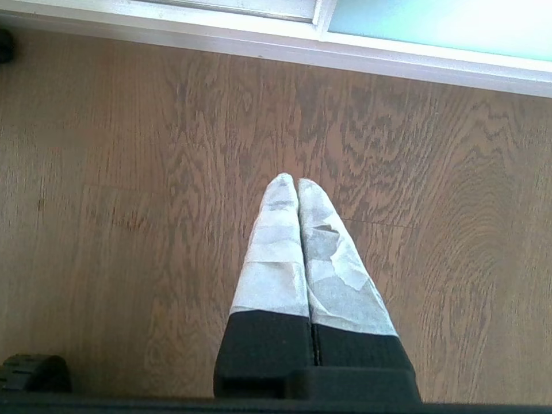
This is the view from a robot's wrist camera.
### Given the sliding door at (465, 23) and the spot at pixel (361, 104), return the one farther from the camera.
The spot at pixel (361, 104)

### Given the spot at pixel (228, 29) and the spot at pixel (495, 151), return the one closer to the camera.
The spot at pixel (228, 29)

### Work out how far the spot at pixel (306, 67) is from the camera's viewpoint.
54.8 centimetres

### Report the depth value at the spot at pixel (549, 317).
58.9 centimetres

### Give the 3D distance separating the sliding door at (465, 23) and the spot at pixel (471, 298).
39.5 centimetres

